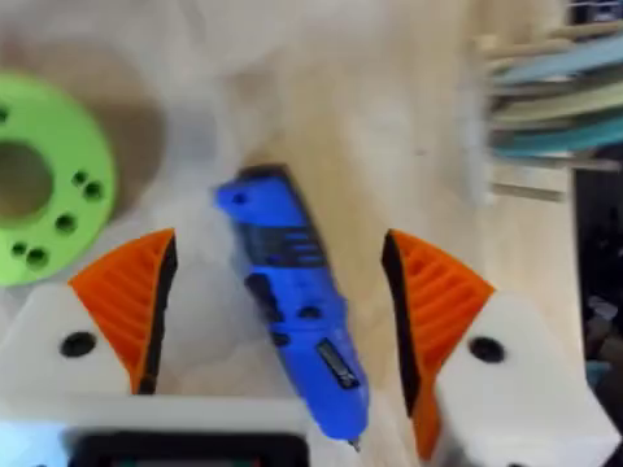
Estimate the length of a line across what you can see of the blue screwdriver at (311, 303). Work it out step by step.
Physical size ≈ 4.6 cm
Edges: (268, 322), (338, 293)
Size in the image = √((338 − 268)² + (322 − 293)²) = 76 px
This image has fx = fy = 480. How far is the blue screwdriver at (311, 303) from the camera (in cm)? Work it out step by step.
Distance from the camera = focal length × physical size ÷ size in the image = 480 × 4.6 ÷ 76 = 29.1 cm
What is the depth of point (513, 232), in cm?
44.4
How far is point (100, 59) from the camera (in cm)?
22.9
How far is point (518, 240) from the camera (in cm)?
45.1
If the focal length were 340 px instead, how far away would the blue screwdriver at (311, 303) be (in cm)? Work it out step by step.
Distance from the camera = focal length × physical size ÷ size in the image = 340 × 4.6 ÷ 76 = 20.6 cm
